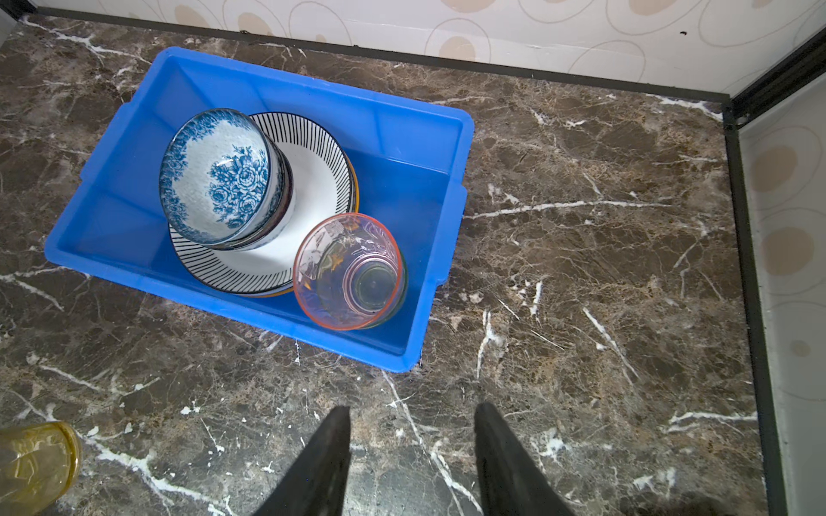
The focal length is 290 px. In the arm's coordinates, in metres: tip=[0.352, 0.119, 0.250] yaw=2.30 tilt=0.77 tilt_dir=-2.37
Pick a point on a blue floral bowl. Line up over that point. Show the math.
Blue floral bowl: at (222, 167)
Where the gripper would land: (418, 372)
Error right in the picture ≈ -0.202 m
Error up in the picture ≈ 0.194 m
Picture right, in the arm's axes = (cos(yaw), sin(yaw)) = (cos(2.30), sin(2.30)) = (-0.666, 0.746)
Picture up, in the arm's axes = (-sin(yaw), cos(yaw)) = (-0.746, -0.666)
Move = error right × picture right + error up × picture up = -0.202 × (-0.666, 0.746) + 0.194 × (-0.746, -0.666) = (-0.010, -0.280) m
New position = tip + move = (0.352, 0.119) + (-0.010, -0.280) = (0.342, -0.161) m
Length of the move = √((-0.010)² + (-0.280)²) = 0.280 m
Lined up before moving (within 0.02 m)? 0.280 ≥ 0.02, so no
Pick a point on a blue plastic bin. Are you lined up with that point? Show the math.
Blue plastic bin: at (402, 138)
Where the gripper would land: (418, 372)
Error right in the picture ≈ -0.015 m
Error up in the picture ≈ 0.244 m
Picture right, in the arm's axes = (cos(yaw), sin(yaw)) = (cos(2.30), sin(2.30)) = (-0.666, 0.746)
Picture up, in the arm's axes = (-sin(yaw), cos(yaw)) = (-0.746, -0.666)
Move = error right × picture right + error up × picture up = -0.015 × (-0.666, 0.746) + 0.244 × (-0.746, -0.666) = (-0.172, -0.174) m
New position = tip + move = (0.352, 0.119) + (-0.172, -0.174) = (0.180, -0.055) m
Length of the move = √((-0.172)² + (-0.174)²) = 0.245 m
Lined up (within 0.02 m)? 0.245 ≥ 0.02, so no
